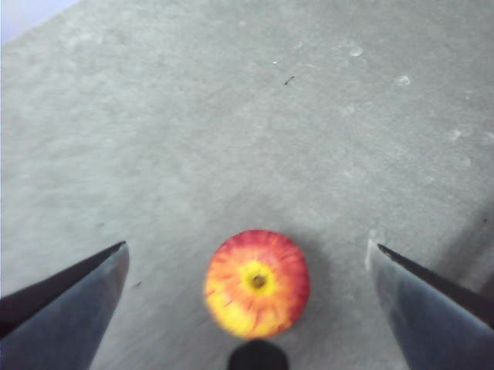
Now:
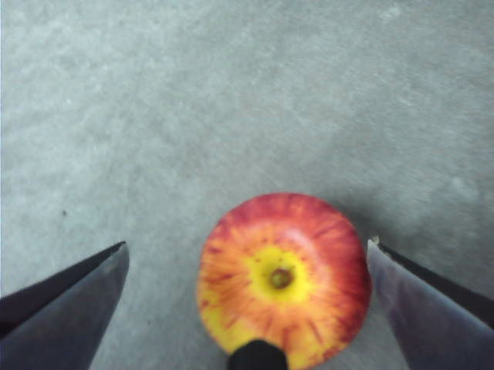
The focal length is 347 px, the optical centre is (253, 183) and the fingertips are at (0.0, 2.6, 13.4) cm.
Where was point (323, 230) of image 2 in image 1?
[286, 256]
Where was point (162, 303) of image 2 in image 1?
[171, 294]
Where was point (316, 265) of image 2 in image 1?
[280, 275]
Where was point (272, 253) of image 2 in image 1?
[255, 265]
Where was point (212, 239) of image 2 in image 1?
[220, 253]
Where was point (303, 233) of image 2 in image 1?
[274, 256]
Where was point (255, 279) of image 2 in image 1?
[244, 280]
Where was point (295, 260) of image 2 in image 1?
[268, 271]
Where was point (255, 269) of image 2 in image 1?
[244, 274]
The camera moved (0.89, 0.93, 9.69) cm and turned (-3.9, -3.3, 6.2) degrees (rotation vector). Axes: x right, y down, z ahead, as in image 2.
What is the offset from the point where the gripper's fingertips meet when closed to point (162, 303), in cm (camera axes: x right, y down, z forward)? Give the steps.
Match in image 1: (171, 294)
Lens distortion: small
Without the rotation = (171, 294) rotated by (3.9, 3.3, -6.2) degrees = (204, 274)
Shift in x = 204 - 162 = 42 px
Pixels from centre = 204 - 253 = -49 px
Depth = (focal length * move right - pixels from centre * move ahead) / shift = (347 * 0.89 - (-49) * 9.69) / 42 = (308.83 - (-474.81)) / 42 = 783.64 / 42 = 18.7 cm
Right of the camera = (x - centre x) * depth / focal length = (162 - 253) * 18.7 / 347 = -4.9 cm
Down from the camera = (y - centre y) * depth / focal length = (303 - 183) * 18.7 / 347 = 6.5 cm
Offset = (right, down, depth) - fingertips = (-4.9, 6.5, 18.7) - (0.0, 2.6, 13.4) = (-4.9, 3.9, 5.3) cm
Between the fingers? no
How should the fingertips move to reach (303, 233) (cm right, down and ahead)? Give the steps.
Match in image 1: (274, 256)
Lens distortion: small
Without the rotation = (274, 256) rotated by (3.9, 3.3, -6.2) degrees = (300, 228)
Shift in y = 228 - 233 = -5 px, too small to triangulate
Depth: about 12.9 cm
Right of the camera = (x - centre x) * depth / focal length = (303 - 253) * 12.9 / 347 = 1.9 cm
Down from the camera = (y - centre y) * depth / focal length = (233 - 183) * 12.9 / 347 = 1.9 cm
Offset = (right, down, depth) - fingertips = (1.9, 1.9, 12.9) - (0.0, 2.6, 13.4) = (1.9, -0.7, -0.5) cm
Between the fingers? yes
